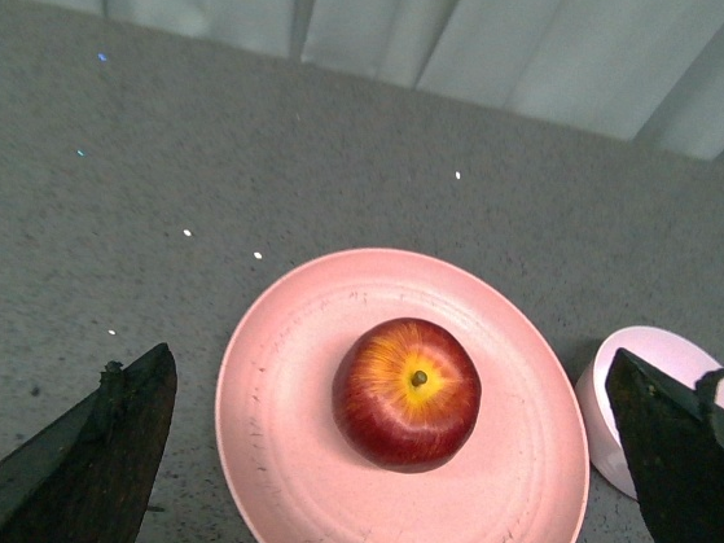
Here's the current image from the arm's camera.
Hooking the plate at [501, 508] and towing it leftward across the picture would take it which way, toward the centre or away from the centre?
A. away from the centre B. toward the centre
B.
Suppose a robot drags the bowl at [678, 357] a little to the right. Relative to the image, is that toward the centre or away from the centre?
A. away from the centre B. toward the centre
A.
